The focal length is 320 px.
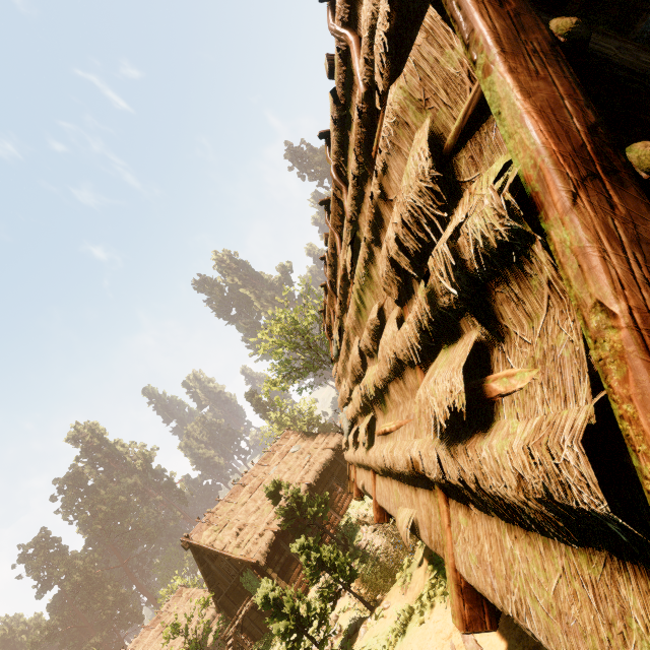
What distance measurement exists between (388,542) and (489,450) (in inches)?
748

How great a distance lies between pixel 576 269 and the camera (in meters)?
1.22

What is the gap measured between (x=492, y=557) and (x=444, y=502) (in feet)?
2.11

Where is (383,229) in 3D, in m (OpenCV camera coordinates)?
(0.64, -1.05, 3.57)

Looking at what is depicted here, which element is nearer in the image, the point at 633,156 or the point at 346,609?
the point at 633,156

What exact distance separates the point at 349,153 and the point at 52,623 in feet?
275

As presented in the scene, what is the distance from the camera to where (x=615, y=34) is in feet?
8.43

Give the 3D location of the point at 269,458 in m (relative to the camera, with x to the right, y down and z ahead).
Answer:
(-4.82, 11.63, 28.31)

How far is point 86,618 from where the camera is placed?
60.7 m

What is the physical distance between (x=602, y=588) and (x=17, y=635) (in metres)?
107

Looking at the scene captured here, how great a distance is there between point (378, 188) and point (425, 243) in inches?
39.8

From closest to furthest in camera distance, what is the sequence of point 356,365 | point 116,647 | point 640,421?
point 640,421, point 356,365, point 116,647

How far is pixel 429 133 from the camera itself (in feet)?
7.46

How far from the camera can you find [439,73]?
208 centimetres

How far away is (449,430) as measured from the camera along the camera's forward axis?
239 cm

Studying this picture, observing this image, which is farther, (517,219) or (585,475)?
(517,219)

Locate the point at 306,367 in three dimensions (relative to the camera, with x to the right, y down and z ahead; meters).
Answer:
(-1.89, 4.25, 32.75)

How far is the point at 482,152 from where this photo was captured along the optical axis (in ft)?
6.12

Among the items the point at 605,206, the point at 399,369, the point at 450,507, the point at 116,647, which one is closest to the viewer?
the point at 605,206

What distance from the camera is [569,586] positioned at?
143 cm

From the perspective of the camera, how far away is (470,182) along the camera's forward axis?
1.97 meters

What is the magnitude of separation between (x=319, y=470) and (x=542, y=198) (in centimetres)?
2661
